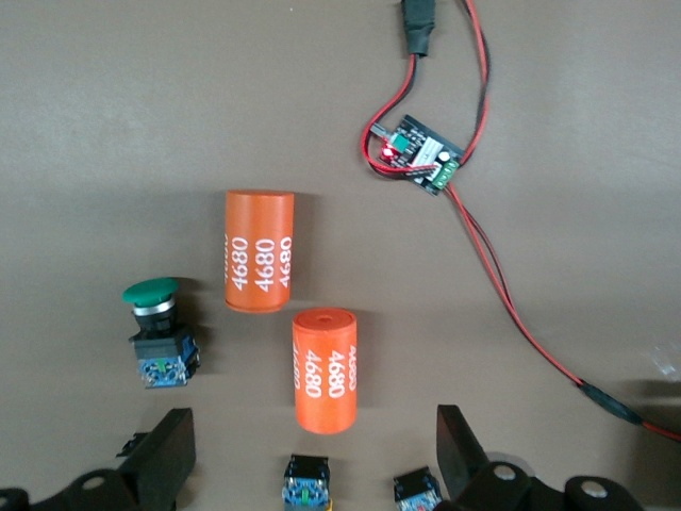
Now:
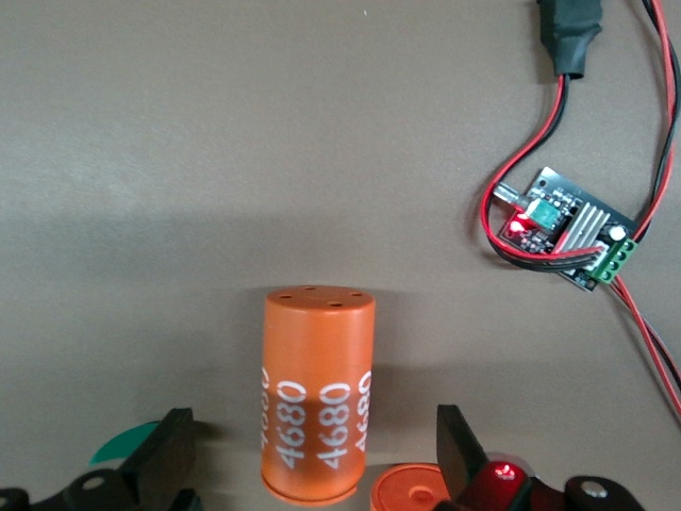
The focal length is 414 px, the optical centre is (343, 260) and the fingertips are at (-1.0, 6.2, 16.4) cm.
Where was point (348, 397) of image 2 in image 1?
[273, 249]
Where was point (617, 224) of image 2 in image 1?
[449, 150]
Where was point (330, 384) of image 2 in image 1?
[262, 239]
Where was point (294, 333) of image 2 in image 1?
[241, 209]
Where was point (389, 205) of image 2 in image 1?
[307, 138]
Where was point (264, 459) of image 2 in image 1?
[226, 288]
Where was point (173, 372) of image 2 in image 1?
[172, 246]
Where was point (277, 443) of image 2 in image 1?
[232, 276]
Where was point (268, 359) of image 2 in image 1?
[227, 226]
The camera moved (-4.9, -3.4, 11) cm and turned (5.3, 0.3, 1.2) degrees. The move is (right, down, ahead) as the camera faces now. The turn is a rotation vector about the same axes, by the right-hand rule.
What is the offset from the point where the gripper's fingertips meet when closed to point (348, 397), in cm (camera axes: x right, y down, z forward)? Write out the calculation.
Match in image 1: (273, 249)
Lens distortion: small
Corrected for the turn = (273, 249) rotated by (-5.3, -0.3, -1.2) degrees = (271, 289)
Disparity in y = 289 - 397 = -108 px
Pixels from centre = 289 - 260 = 29 px
Depth = (focal length × move down - pixels from centre × move ahead) / disparity = (414 × (-3.4) - 29 × 11) / (-108) = (-1407.6 - 319) / (-108) = -1726.6 / (-108) = 16.0 cm
Right of the camera = (x - centre x) × depth / focal length = (348 - 343) × 16.0 / 414 = 0.2 cm
Down from the camera = (y - centre y) × depth / focal length = (397 - 260) × 16.0 / 414 = 5.3 cm
Offset = (right, down, depth) - fingertips = (0.2, 5.3, 16.0) - (-1.0, 6.2, 16.4) = (1.2, -0.9, -0.4) cm
Is that point where the fingertips would close? yes
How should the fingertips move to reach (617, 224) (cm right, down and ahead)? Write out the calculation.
Match in image 1: (449, 150)
Lens distortion: small
Corrected for the turn = (449, 150) rotated by (-5.3, -0.3, -1.2) degrees = (443, 188)
Disparity in x = 443 - 617 = -174 px
Pixels from centre = 443 - 343 = 100 px
Depth = (focal length × move right - pixels from centre × move ahead) / disparity = (414 × (-4.9) - 100 × 11) / (-174) = (-2028.6 - 1100) / (-174) = -3128.6 / (-174) = 18.0 cm
Right of the camera ≈ 12.1 cm
Down from the camera ≈ -1.6 cm
Offset = (right, down, depth) - fingertips = (12.1, -1.6, 18.0) - (-1.0, 6.2, 16.4) = (13.1, -7.8, 1.6) cm
Is that point where the fingertips would close? no
